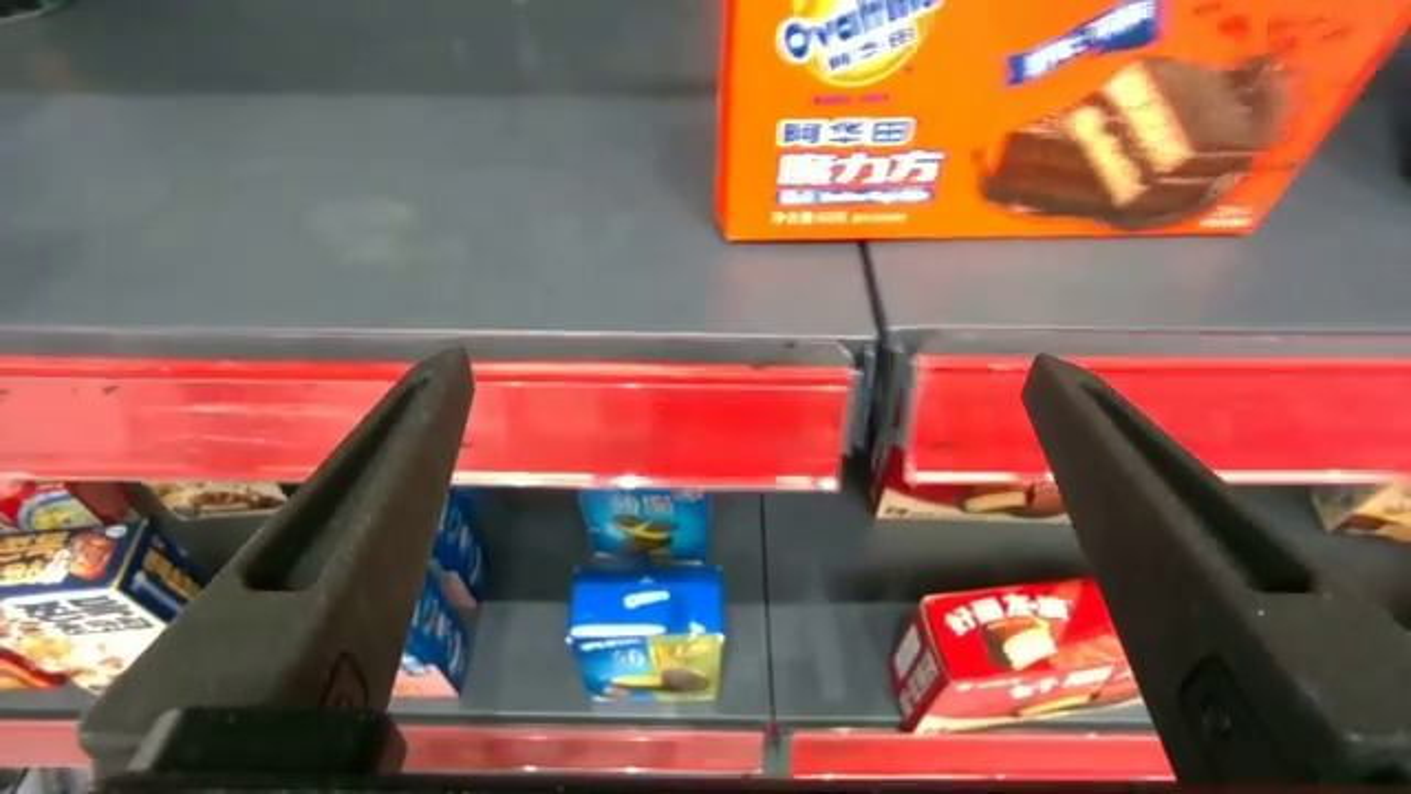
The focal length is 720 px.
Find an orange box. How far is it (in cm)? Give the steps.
Position in the image: (933, 117)
Edge pixels: (719, 120), (1334, 120)
Apparent size = 1334 − 719 = 615 px
Physical size ≈ 18.0 cm
Distance from the camera = focal length × physical size / apparent size = 720 × 18.0 / 615 = 21.1 cm
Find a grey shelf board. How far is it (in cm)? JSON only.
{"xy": [1310, 279], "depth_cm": 23.0}
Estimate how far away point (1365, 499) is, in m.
0.60
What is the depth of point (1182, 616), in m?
0.08
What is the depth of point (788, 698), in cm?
56.2
